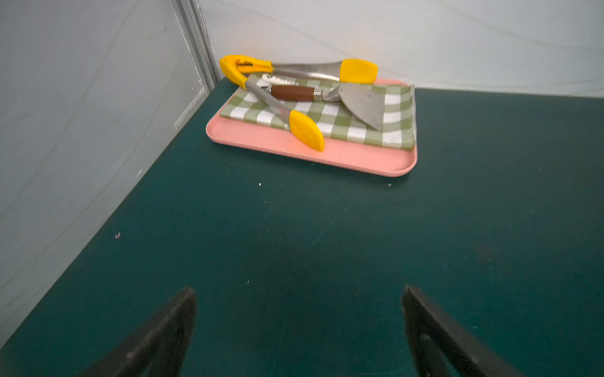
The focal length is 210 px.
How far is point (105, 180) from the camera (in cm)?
27.3
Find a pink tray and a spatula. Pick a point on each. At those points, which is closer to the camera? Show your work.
Pink tray: at (327, 156), depth ≈ 27.7 cm
Spatula: at (359, 101), depth ≈ 33.0 cm
Comparison: 27.7 < 33.0
Closer: pink tray
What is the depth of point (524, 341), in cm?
16.0
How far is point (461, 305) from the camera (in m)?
0.176
